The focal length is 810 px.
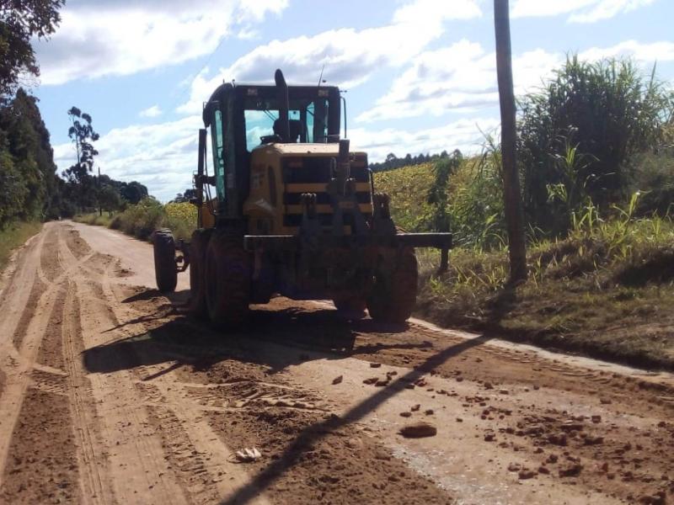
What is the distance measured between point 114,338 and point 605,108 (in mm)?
10401

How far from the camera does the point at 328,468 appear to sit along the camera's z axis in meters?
4.96

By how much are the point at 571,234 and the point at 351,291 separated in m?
4.26

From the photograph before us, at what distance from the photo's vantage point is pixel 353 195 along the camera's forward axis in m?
9.45

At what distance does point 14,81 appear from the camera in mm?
19531

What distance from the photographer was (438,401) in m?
6.38

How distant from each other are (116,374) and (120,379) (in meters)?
0.23

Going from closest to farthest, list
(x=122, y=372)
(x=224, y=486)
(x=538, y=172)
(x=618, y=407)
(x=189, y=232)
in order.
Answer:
(x=224, y=486) → (x=618, y=407) → (x=122, y=372) → (x=538, y=172) → (x=189, y=232)

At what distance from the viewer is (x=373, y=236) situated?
9.31 meters

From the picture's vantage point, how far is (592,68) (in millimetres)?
15977

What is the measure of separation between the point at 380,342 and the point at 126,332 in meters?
3.75

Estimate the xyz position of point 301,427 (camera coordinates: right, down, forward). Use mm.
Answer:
(-255, 1251, 5789)

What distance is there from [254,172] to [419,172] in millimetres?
16576

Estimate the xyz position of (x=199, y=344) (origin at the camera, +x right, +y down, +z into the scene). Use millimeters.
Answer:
(-1617, 1083, 9547)

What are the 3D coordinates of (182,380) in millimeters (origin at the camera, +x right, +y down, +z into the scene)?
(-1462, 1215, 7688)

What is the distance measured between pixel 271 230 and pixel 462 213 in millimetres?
7359

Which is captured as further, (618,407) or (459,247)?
(459,247)

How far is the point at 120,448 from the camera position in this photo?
18.8ft

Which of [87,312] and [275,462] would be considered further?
[87,312]

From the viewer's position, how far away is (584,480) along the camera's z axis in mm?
4559

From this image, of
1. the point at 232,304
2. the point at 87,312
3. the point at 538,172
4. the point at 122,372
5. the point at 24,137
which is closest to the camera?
the point at 122,372

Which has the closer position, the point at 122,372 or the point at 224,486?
the point at 224,486

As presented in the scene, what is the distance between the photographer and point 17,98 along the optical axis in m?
23.9
